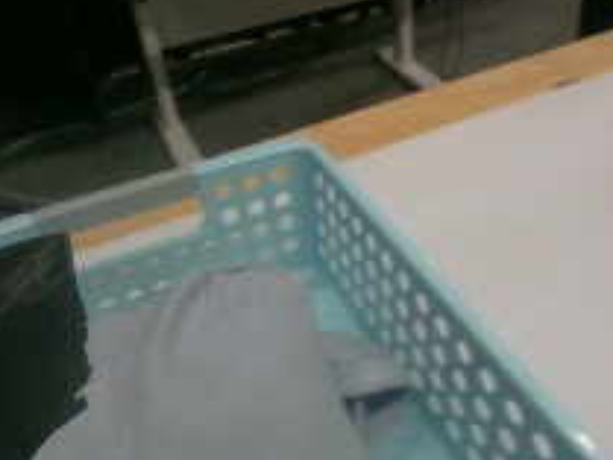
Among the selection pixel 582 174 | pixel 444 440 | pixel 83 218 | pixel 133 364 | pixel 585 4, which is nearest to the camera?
pixel 133 364

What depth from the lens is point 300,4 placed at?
186.7 cm

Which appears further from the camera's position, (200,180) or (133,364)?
(200,180)

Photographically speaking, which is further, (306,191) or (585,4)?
(585,4)

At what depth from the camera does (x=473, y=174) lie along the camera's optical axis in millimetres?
447

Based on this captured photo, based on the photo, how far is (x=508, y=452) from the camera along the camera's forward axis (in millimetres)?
221

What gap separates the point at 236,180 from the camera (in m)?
0.337

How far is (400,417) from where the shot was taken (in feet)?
0.959

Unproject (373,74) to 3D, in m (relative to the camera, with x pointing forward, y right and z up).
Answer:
(1.985, 0.212, 0.484)

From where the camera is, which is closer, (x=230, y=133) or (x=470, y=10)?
(x=230, y=133)

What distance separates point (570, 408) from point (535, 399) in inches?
4.24

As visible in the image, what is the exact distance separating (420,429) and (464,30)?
2.126 m

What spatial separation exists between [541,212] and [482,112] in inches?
6.89

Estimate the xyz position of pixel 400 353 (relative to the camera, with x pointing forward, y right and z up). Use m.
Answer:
(0.292, 0.044, -0.057)

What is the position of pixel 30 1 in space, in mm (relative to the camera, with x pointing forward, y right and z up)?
(1611, -682, 567)

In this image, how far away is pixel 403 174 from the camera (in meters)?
0.457

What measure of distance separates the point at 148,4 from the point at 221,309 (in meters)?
1.652

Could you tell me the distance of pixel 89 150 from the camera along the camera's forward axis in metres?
1.817

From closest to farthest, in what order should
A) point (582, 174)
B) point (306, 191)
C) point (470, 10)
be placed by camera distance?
point (306, 191)
point (582, 174)
point (470, 10)

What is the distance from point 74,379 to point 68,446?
0.385 ft

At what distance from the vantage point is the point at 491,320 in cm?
33.7

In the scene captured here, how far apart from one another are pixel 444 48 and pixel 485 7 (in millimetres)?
389

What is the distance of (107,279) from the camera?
0.336 m
